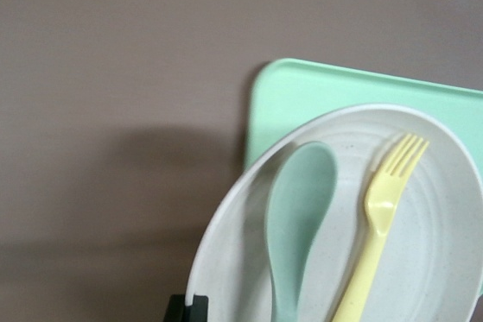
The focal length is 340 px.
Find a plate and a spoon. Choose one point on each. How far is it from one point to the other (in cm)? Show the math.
Plate: at (439, 283), depth ≈ 21.5 cm
Spoon: at (296, 224), depth ≈ 16.4 cm
Offset across the image ≈ 11.4 cm
Depth offset = 21.5 - 16.4 = 5.1 cm
Distance = √(offset across the image² + depth offset²) = √(11.4² + 5.1²) = 12.5 cm
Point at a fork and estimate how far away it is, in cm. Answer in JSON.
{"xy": [366, 257], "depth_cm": 19.8}
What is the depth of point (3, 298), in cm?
26.4
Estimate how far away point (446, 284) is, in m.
0.214
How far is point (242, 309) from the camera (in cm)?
17.5
